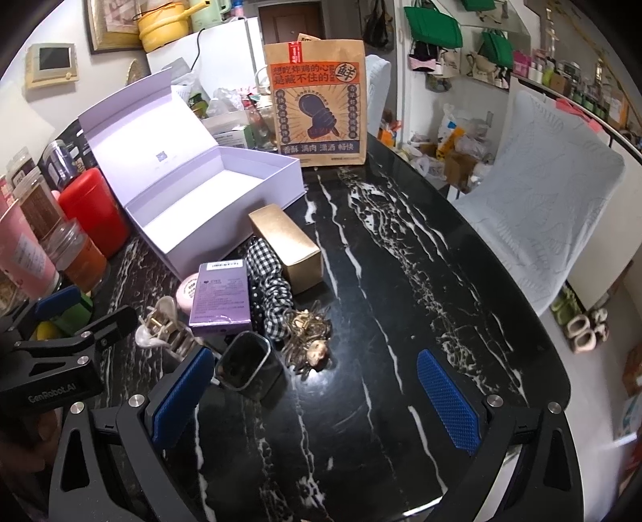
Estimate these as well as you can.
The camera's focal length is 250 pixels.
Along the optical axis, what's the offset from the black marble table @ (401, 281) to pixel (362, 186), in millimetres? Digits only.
119
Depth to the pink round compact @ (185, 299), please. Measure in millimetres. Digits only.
230
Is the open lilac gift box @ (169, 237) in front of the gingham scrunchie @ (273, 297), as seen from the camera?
No.
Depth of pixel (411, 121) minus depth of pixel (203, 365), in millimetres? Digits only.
1620
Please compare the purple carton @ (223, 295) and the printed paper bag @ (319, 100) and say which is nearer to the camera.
purple carton
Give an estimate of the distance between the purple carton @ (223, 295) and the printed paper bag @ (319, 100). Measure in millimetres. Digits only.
332
